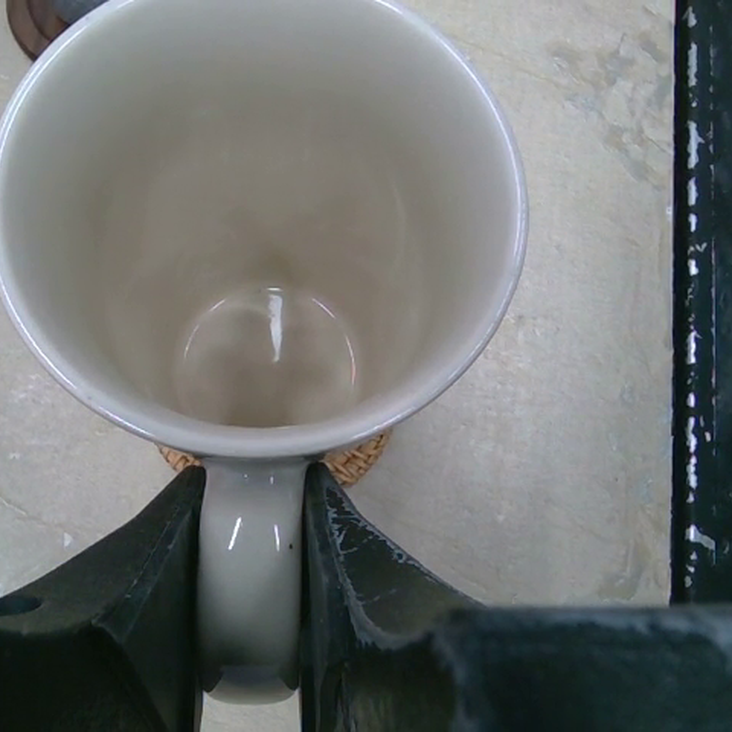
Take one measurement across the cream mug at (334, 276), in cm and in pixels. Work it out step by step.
Actual span ~ 8.1 cm
Endpoints: (89, 405), (520, 180)
Apparent span = sqrt((520 - 89)**2 + (405 - 180)**2) = 486 px
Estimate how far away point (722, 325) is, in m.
0.263
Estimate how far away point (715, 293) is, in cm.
26.7
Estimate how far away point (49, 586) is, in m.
0.082
